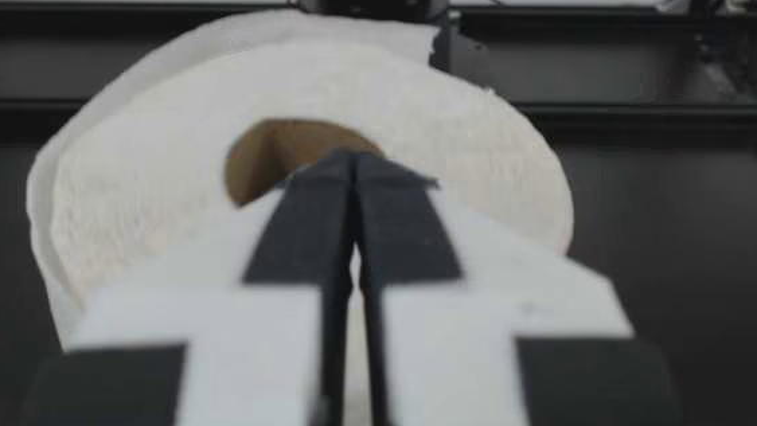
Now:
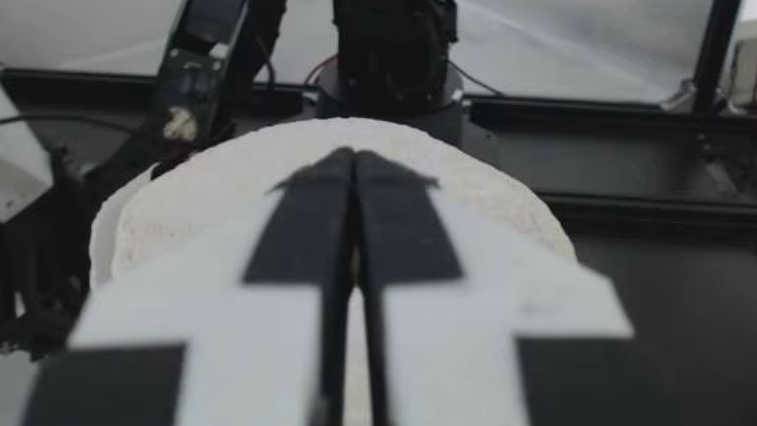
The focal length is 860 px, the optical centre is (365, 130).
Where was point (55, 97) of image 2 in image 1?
[30, 29]
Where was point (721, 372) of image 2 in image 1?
[720, 278]
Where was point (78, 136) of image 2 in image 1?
[55, 68]
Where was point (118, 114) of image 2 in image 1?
[96, 44]
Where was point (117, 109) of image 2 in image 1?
[94, 38]
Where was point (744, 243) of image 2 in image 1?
[743, 145]
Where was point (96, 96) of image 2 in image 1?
[72, 25]
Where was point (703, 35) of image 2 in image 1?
out of view
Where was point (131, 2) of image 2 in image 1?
out of view
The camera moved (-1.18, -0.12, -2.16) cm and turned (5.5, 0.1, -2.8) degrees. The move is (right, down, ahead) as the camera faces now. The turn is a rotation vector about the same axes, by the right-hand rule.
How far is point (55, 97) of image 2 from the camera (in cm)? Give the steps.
Match in image 1: (30, 29)
Lens distortion: small
Without the rotation = (30, 29) rotated by (-5.5, -0.1, 2.8) degrees = (34, 96)
Shift in x = 34 - 55 = -21 px
Pixels from centre = 34 - 365 = -331 px
Depth = (focal length * move right - pixels from centre * move ahead) / shift = (860 * (-1.18) - (-331) * (-2.16)) / (-21) = (-1014.8 - 714.96) / (-21) = -1729.76 / (-21) = 82.4 cm
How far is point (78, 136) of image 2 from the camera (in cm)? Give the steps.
Match in image 1: (55, 68)
Lens distortion: small
Without the rotation = (55, 68) rotated by (-5.5, -0.1, 2.8) degrees = (56, 136)
Shift in x = 56 - 78 = -22 px
Pixels from centre = 56 - 365 = -309 px
Depth = (focal length * move right - pixels from centre * move ahead) / shift = (860 * (-1.18) - (-309) * (-2.16)) / (-22) = (-1014.8 - 667.44) / (-22) = -1682.24 / (-22) = 76.5 cm
